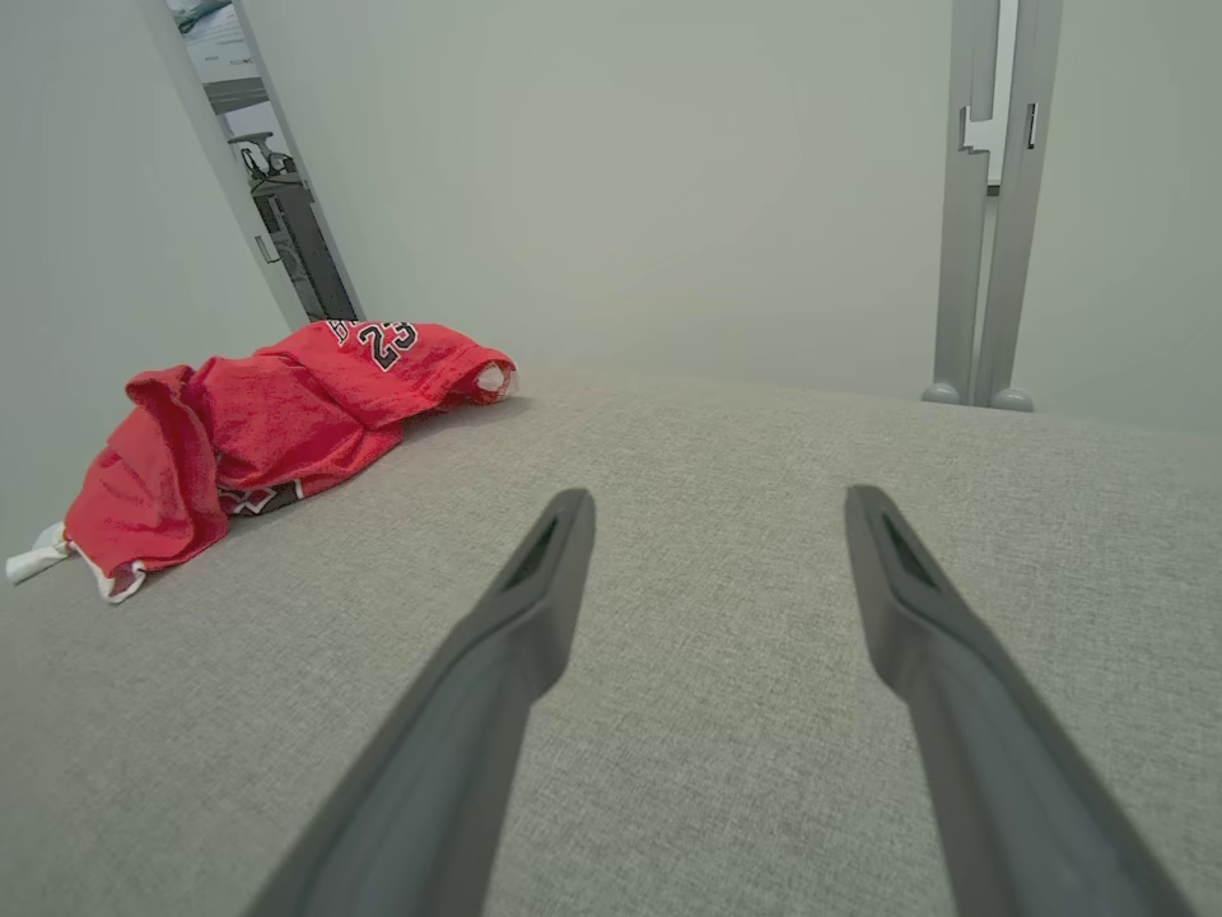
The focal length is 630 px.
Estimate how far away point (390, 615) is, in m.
0.271
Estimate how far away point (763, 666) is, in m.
0.217
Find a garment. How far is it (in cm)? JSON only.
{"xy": [248, 434], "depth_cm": 34.7}
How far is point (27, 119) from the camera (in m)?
0.591
